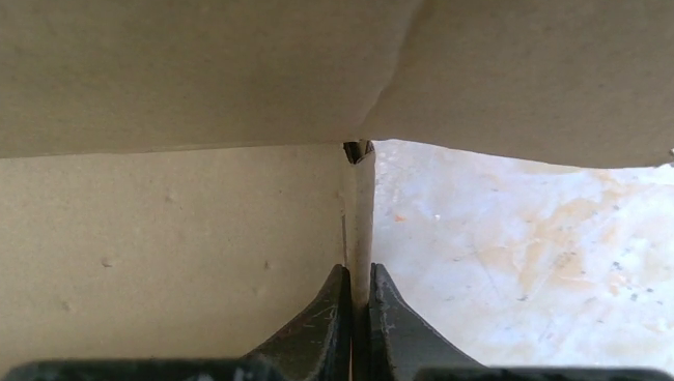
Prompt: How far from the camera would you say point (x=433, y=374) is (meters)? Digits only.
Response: 0.032

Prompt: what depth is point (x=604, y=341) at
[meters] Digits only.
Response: 0.189

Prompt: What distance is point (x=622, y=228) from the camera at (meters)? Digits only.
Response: 0.173

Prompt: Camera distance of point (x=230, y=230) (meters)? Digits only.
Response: 0.152

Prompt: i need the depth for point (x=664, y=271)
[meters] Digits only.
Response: 0.182

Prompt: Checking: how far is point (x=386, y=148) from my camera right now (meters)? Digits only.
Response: 0.153

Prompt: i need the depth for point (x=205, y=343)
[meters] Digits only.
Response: 0.161

